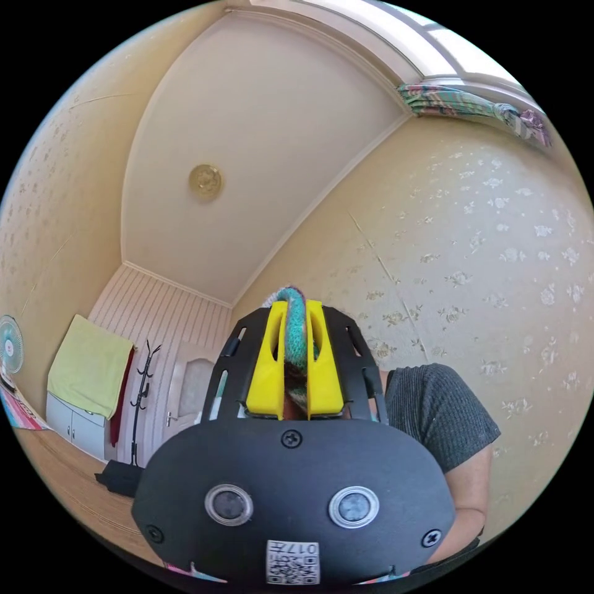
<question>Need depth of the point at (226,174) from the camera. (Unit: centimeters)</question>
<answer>Approximately 142.1 cm.</answer>
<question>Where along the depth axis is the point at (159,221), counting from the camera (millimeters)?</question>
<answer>Approximately 1627 mm.</answer>
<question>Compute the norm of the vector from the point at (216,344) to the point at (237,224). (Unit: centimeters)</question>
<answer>Approximately 167.2 cm.</answer>
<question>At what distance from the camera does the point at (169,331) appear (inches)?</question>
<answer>Approximately 78.2 in.</answer>
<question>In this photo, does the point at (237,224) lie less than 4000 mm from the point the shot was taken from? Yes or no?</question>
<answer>Yes.</answer>
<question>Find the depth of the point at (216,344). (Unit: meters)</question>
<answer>Approximately 2.350 m.</answer>
